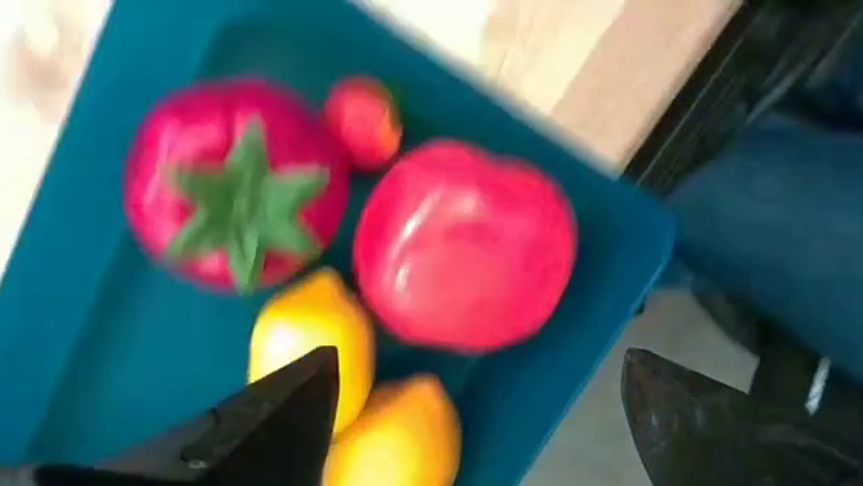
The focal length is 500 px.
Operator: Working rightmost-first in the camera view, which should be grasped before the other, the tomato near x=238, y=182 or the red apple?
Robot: The red apple.
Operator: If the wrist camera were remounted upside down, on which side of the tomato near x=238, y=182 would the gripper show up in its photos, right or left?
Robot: Left.
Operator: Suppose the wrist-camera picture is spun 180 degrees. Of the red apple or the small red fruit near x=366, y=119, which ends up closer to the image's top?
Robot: The red apple.
